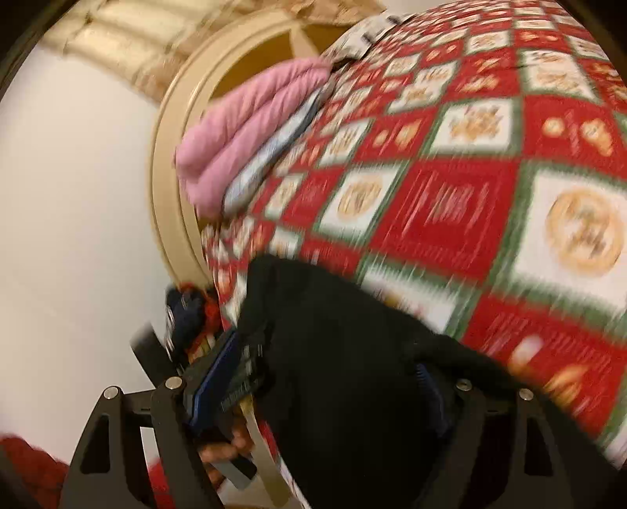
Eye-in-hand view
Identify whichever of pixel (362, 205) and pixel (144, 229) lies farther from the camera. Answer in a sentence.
Of the two, pixel (362, 205) and pixel (144, 229), the farther is pixel (144, 229).
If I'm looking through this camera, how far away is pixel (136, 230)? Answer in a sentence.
The scene depth at pixel (136, 230) is 74.5 cm.
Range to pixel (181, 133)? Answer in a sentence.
The depth of pixel (181, 133) is 68.4 cm.
